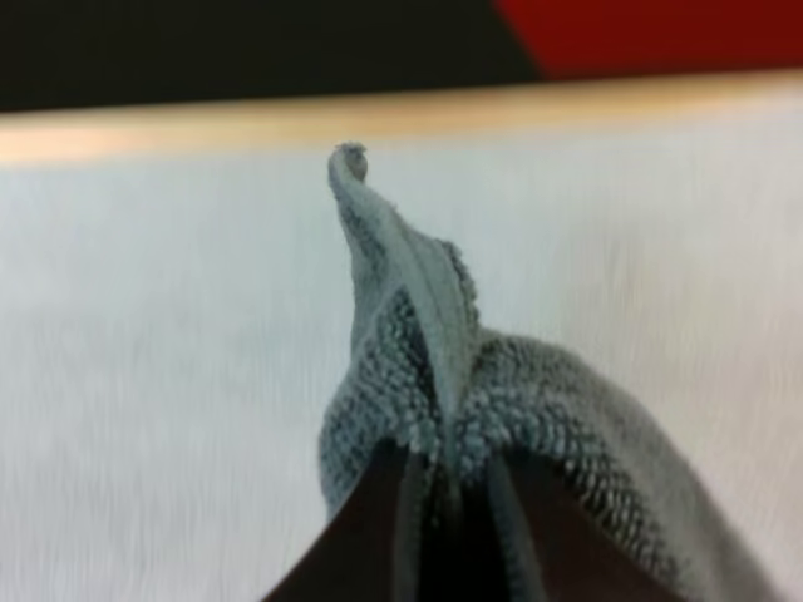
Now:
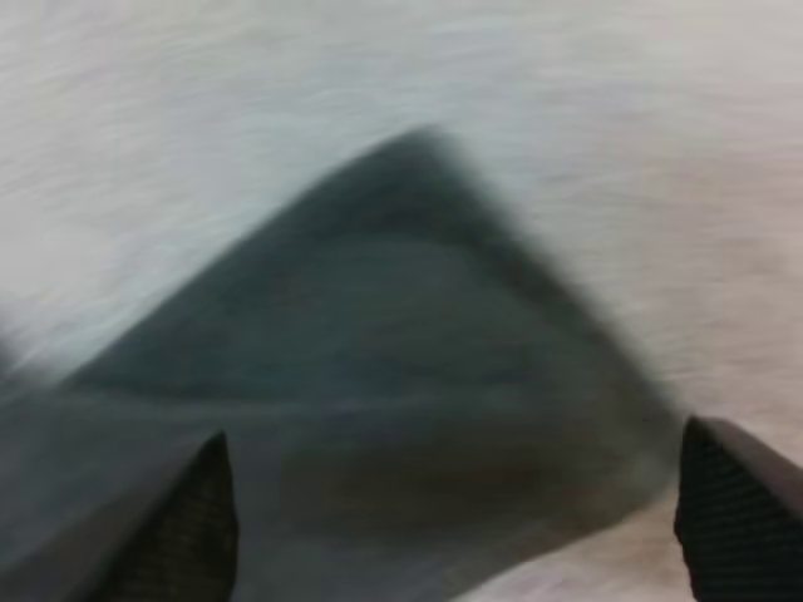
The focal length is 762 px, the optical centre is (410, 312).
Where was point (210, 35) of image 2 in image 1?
[56, 506]
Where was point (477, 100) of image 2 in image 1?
[217, 510]
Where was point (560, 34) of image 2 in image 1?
[259, 458]
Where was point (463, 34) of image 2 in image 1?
[205, 470]
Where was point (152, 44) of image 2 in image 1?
[23, 520]
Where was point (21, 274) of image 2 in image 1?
out of view
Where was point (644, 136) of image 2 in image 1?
[314, 509]
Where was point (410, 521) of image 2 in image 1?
out of view
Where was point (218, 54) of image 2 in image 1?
[62, 517]
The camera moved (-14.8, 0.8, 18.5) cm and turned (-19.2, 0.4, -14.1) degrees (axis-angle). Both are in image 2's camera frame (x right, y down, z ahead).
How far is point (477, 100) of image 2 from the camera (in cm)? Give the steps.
In image 1: (217, 510)
Lens distortion: small
Without the rotation = (217, 510) rotated by (19.2, -0.4, 14.1) degrees = (204, 200)
Shift in x = 204 − 477 = -273 px
Pixels from centre = 204 − 410 = -206 px
Depth = (focal length × move right − pixels from centre × move ahead) / shift = (762 × (-14.8) − (-206) × 18.5) / (-273) = (-11277.6 − (-3811)) / (-273) = -7466.6 / (-273) = 27.4 cm
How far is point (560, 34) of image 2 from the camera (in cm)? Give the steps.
In image 1: (259, 458)
Lens distortion: small
Without the rotation = (259, 458) rotated by (19.2, -0.4, 14.1) degrees = (254, 161)
Shift in x = 254 − 560 = -306 px
Pixels from centre = 254 − 410 = -156 px
Depth = (focal length × move right − pixels from centre × move ahead) / shift = (762 × (-14.8) − (-156) × 18.5) / (-306) = (-11277.6 − (-2886)) / (-306) = -8391.6 / (-306) = 27.4 cm
